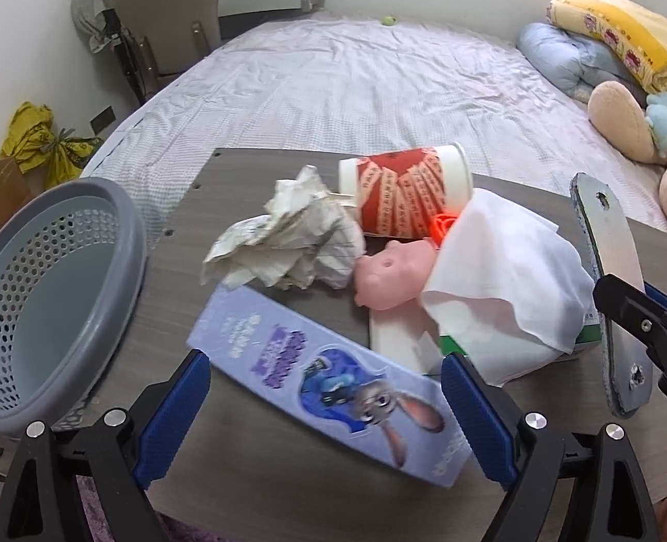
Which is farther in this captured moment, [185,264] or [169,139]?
[169,139]

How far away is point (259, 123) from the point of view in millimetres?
492

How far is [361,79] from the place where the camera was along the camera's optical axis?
608mm

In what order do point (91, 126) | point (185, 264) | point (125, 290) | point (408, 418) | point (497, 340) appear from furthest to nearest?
1. point (91, 126)
2. point (185, 264)
3. point (125, 290)
4. point (497, 340)
5. point (408, 418)

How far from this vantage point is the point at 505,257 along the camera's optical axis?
0.479 ft

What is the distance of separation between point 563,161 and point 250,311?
2.081 feet

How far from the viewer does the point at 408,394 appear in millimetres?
129

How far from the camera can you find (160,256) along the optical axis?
0.724 ft

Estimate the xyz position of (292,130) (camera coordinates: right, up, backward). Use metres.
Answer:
(-0.066, 0.229, -0.476)

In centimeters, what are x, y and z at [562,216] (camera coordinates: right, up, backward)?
(22.7, 5.3, -24.8)

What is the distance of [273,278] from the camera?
16.2cm

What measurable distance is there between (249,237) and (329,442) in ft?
0.37

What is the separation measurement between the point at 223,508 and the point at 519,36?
1.80 m

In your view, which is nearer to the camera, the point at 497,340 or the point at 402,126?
the point at 497,340

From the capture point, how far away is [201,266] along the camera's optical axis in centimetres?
21.5

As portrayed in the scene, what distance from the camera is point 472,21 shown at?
110.8 cm

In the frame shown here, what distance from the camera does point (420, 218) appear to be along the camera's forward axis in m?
0.19

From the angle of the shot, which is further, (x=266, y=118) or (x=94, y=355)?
(x=266, y=118)

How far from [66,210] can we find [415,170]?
365 mm

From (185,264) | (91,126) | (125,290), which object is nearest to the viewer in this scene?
(125,290)

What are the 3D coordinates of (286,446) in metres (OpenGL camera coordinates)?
(-0.025, -0.094, -0.149)

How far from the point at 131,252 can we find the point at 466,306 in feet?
0.73

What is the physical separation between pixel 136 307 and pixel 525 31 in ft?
5.56
